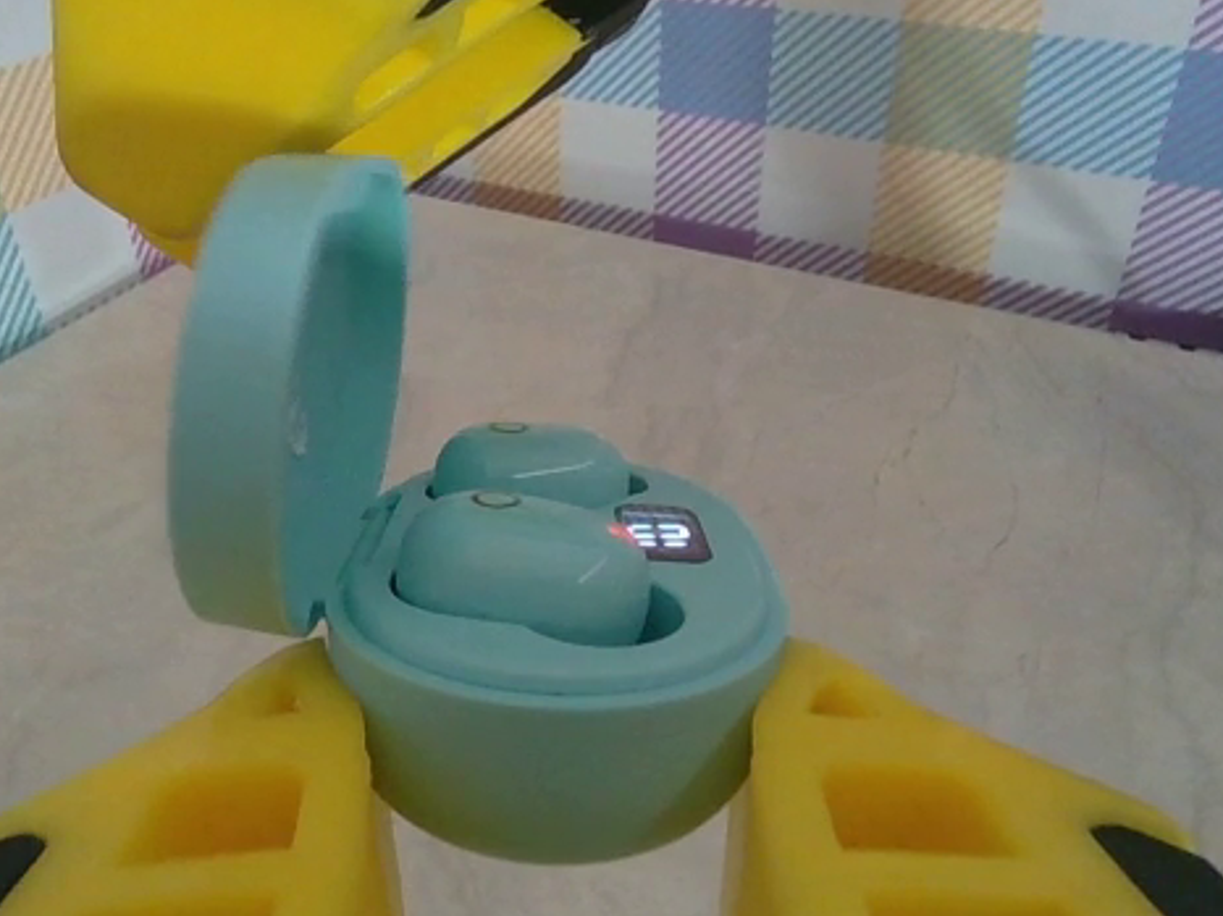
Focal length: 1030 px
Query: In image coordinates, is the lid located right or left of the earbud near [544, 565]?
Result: left
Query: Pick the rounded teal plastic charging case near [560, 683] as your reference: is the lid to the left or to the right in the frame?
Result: left
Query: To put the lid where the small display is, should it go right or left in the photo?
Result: right
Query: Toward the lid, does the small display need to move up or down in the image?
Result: up
